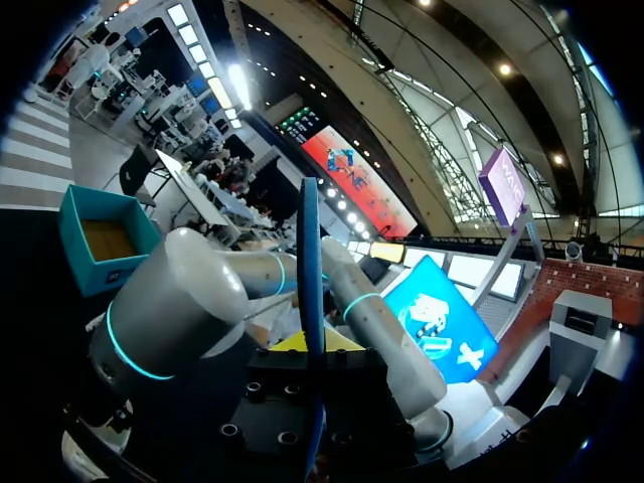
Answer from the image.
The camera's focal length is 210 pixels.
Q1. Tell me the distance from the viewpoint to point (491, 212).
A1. It's about 3.806m away.

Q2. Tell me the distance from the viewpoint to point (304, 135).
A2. It's about 5.967m away.

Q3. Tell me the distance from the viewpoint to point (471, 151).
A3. It's about 3.987m away.

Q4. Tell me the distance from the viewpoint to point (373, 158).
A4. It's about 6.041m away.

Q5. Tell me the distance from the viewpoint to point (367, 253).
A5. It's about 6.155m away.

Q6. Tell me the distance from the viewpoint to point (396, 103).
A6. It's about 4.715m away.

